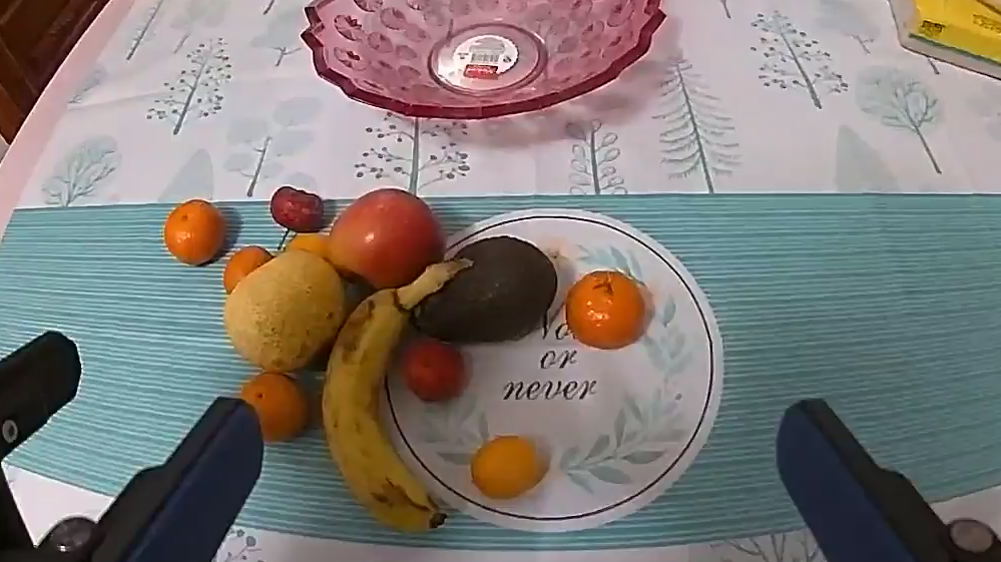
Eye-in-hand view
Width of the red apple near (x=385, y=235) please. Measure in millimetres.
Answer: 64 millimetres.
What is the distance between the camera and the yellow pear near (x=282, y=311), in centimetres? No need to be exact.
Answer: 31 centimetres.
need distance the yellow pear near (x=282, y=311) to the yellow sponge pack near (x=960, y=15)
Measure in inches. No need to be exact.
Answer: 25 inches.
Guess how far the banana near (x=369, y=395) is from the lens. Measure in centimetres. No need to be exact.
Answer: 31 centimetres.
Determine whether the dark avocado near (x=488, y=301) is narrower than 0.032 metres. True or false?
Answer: False.
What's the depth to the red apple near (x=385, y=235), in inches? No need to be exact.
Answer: 13 inches.
